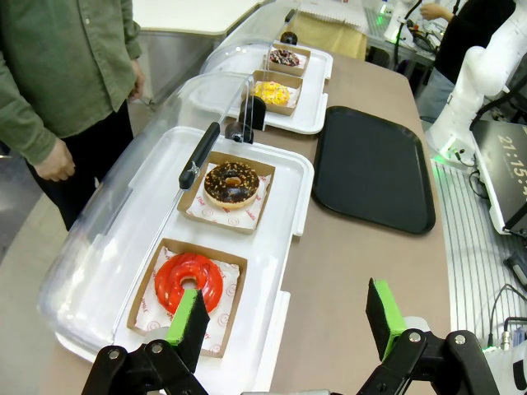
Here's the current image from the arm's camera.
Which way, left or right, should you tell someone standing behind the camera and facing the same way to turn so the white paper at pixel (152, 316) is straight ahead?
left
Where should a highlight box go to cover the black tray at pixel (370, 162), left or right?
right
